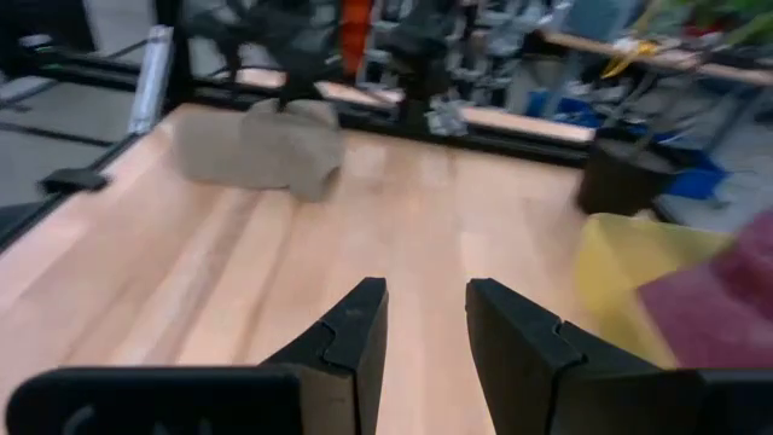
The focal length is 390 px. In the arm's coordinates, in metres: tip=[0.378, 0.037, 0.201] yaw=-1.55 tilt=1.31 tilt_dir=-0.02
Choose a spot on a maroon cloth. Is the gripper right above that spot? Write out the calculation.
Maroon cloth: at (707, 303)
Going straight down, the gripper lands: below the picture
Offset right in the picture ~ 0.260 m
Offset up in the picture ~ 0.134 m
Picture right, in the arm's axes = (cos(yaw), sin(yaw)) = (cos(-1.55), sin(-1.55)) = (0.021, -1.000)
Picture up, in the arm's axes = (-sin(yaw), cos(yaw)) = (1.000, 0.021)
Move = offset right * picture right + offset up * picture up = 0.260 * (0.021, -1.000) + 0.134 * (1.000, 0.021) = (0.139, -0.257) m
Target = tip + move = (0.378, 0.037) + (0.139, -0.257) = (0.517, -0.220) m
Length of the move = sqrt(0.139**2 + (-0.257)**2) = 0.292 m
Lined up (within 0.02 m)? 0.292 >= 0.02, so no
